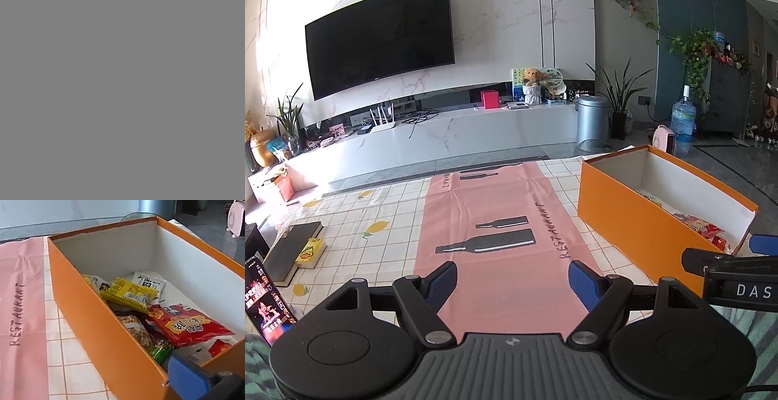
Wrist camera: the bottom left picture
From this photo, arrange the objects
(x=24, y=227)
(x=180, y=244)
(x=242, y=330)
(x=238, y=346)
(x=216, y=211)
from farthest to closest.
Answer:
(x=216, y=211) → (x=24, y=227) → (x=180, y=244) → (x=242, y=330) → (x=238, y=346)

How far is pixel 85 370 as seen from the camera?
0.349m

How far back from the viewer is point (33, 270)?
1.757ft

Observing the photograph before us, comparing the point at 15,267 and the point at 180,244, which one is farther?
the point at 15,267

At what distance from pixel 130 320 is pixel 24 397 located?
164 millimetres

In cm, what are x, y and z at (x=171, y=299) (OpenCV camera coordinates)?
(8.8, -0.1, 48.1)

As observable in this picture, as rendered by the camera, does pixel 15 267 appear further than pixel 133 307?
Yes

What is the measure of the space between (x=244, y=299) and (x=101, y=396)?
238 millimetres

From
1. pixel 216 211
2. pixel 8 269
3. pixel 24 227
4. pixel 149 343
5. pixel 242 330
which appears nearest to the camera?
pixel 149 343

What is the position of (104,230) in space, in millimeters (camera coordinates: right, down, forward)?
(-28, -114, 446)

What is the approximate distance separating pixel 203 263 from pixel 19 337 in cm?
30.9

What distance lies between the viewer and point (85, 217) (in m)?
1.844

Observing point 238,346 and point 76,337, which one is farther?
point 76,337

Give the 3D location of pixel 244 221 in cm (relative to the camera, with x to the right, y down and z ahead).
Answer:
(83.4, -50.7, 166.3)

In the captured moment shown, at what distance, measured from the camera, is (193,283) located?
465 mm

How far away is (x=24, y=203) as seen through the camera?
5.425 feet

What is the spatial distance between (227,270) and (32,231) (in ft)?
5.076

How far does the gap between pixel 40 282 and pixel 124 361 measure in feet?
0.987

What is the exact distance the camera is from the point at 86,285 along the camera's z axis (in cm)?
30.0

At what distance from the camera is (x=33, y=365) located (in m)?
0.347

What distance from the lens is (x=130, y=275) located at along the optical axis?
53.3 cm

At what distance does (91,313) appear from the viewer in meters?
0.311

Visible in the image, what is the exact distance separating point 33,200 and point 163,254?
56.85 inches
